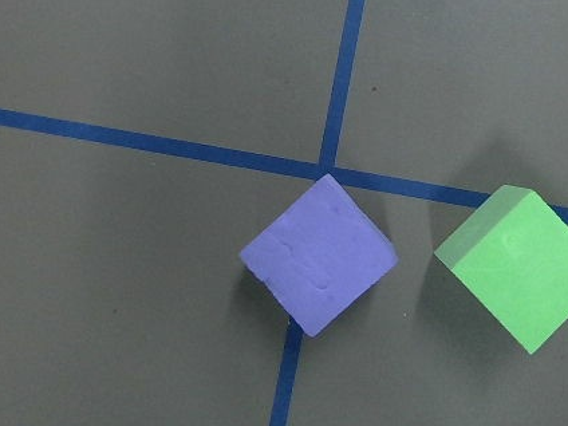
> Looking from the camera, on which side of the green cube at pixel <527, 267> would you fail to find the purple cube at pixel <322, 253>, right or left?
right
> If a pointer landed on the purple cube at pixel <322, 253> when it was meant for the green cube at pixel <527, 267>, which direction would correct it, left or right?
right
